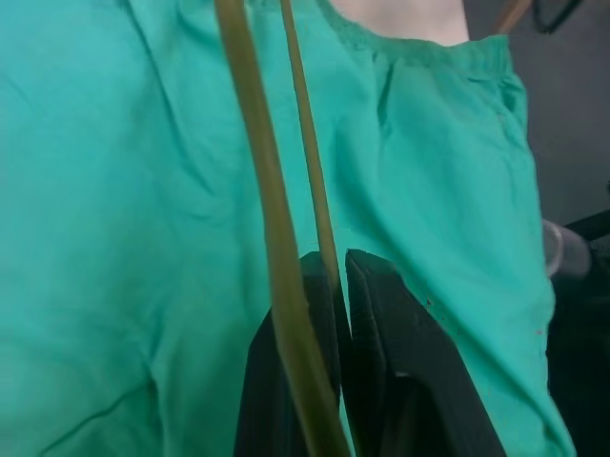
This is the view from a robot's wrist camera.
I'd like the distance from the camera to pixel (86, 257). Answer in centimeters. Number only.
13.5
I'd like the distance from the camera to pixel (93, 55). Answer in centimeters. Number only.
16.2
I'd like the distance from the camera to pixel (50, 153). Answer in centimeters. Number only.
14.4
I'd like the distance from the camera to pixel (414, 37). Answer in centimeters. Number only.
27.5
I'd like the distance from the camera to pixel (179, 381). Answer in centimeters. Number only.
12.5
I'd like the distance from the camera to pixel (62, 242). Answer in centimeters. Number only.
13.5
